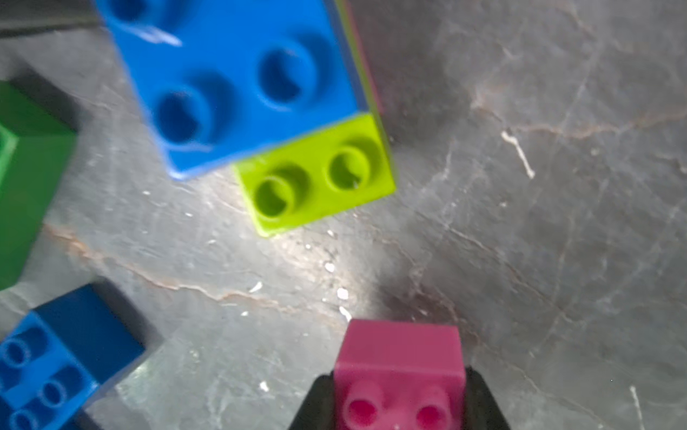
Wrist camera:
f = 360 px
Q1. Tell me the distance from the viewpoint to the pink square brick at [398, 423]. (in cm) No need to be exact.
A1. 9cm

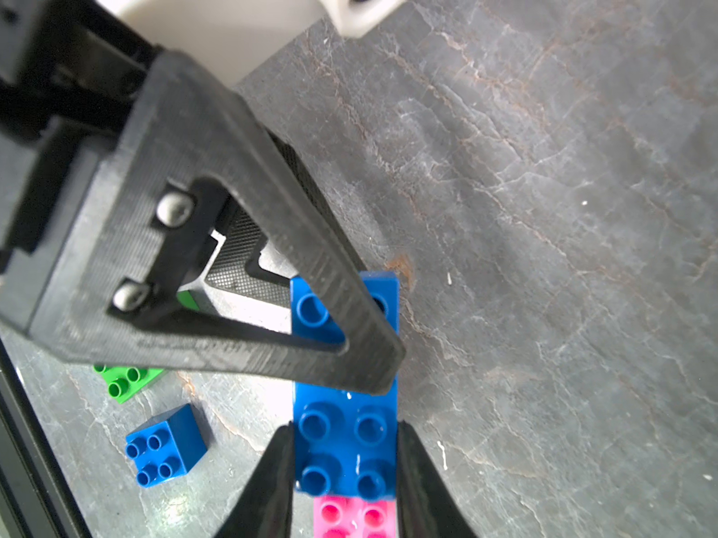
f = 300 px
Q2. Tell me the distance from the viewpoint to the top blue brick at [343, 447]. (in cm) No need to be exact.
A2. 9cm

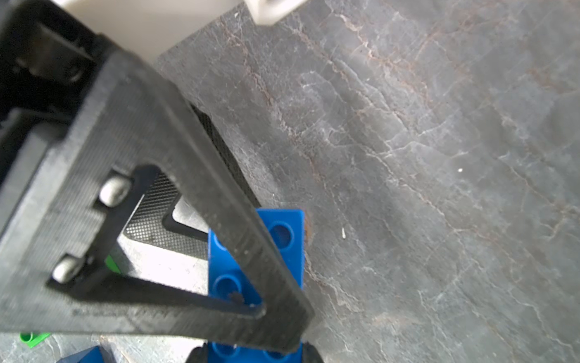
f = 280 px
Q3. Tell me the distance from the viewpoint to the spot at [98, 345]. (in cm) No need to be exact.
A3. 16cm

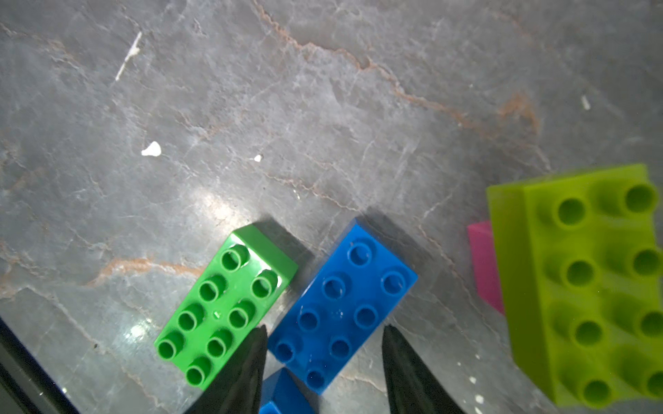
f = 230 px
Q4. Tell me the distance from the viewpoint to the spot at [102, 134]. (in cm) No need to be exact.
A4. 12cm

